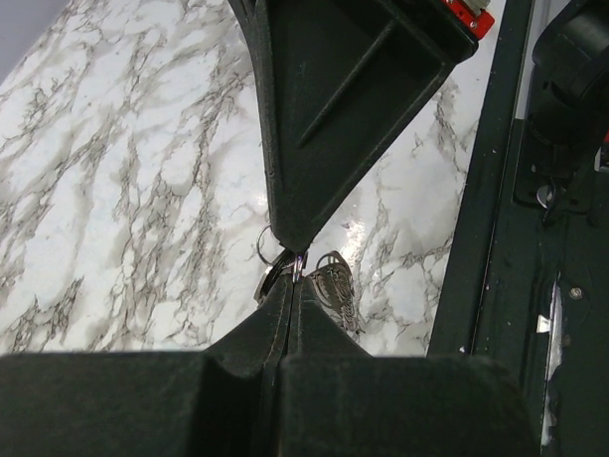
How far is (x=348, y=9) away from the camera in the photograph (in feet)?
0.399

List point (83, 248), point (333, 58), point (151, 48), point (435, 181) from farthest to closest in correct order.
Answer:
1. point (151, 48)
2. point (83, 248)
3. point (435, 181)
4. point (333, 58)

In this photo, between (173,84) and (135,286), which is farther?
(173,84)

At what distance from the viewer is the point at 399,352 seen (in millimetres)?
350

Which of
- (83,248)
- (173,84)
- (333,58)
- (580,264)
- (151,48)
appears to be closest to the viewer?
(333,58)

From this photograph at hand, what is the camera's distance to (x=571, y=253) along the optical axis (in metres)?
0.359

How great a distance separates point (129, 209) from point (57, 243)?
9.5 centimetres

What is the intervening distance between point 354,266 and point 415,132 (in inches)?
7.07

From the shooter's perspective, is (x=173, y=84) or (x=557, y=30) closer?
(x=557, y=30)

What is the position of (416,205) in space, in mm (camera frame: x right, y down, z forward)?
(119, -25, 410)

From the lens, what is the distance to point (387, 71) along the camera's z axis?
126 mm

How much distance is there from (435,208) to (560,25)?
186mm

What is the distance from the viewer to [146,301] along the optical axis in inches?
16.31

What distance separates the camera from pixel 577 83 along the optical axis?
31.1 centimetres

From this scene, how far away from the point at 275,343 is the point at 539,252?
0.366 m

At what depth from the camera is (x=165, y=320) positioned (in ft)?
1.315

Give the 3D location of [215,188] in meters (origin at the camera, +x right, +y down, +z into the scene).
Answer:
(-0.106, -0.048, 0.464)

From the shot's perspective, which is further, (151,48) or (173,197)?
(151,48)

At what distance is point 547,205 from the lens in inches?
14.87

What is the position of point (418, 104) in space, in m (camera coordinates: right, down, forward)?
(0.037, -0.040, 0.126)

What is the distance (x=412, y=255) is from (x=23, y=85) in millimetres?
638

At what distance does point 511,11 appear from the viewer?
51.4cm

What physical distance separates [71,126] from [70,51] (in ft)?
0.547
